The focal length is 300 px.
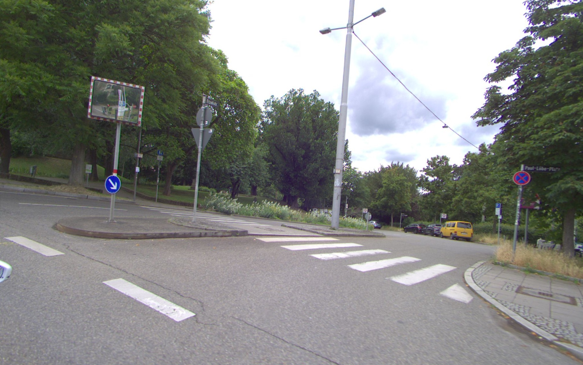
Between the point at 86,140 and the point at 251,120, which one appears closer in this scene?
the point at 86,140

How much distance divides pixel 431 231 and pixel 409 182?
2700cm

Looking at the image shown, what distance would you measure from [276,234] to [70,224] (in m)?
5.49

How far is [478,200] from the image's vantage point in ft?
94.5

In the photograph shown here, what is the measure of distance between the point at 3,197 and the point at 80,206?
2343 millimetres

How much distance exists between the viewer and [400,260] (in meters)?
8.68

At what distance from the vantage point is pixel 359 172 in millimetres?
49264

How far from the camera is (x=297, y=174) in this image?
3522cm

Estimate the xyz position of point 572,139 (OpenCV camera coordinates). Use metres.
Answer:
(7.12, -1.25, 7.62)

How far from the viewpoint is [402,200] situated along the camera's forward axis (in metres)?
56.3

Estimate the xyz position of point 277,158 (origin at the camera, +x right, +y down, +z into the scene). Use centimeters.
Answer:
(-206, -409, 4007)

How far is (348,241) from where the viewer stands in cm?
1149

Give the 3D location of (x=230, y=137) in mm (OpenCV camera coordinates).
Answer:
(-5038, -4129, 24237)

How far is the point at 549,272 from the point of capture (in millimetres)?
8513

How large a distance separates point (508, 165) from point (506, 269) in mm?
3228

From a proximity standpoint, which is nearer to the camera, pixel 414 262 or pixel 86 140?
pixel 414 262

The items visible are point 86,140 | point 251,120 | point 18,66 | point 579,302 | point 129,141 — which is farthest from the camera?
point 129,141

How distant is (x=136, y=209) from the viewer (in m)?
12.7

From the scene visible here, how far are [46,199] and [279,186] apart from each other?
25435mm

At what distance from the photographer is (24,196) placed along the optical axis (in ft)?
36.8

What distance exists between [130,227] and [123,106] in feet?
60.3

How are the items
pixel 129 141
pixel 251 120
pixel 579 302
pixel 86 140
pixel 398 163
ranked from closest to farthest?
pixel 579 302
pixel 86 140
pixel 251 120
pixel 129 141
pixel 398 163

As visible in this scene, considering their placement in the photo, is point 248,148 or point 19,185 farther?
point 248,148
